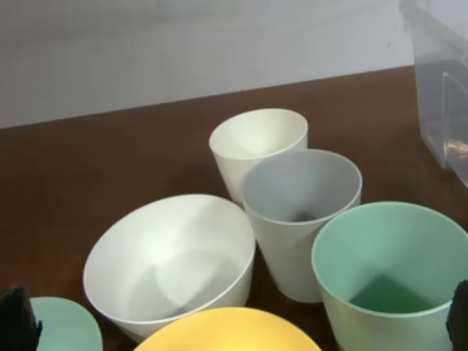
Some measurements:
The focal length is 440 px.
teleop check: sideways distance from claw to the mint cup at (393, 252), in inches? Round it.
right 3 inches
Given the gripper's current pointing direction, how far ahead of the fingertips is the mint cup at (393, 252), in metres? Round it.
0.13 metres
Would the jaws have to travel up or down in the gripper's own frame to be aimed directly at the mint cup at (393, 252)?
down
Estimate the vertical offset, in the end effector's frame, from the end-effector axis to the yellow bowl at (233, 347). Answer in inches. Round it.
down 5 inches
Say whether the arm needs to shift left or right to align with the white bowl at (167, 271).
left
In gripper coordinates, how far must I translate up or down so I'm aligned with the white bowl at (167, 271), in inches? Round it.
down 6 inches
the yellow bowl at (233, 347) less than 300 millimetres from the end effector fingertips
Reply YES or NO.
YES
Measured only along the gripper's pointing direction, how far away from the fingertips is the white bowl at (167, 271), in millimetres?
197 millimetres
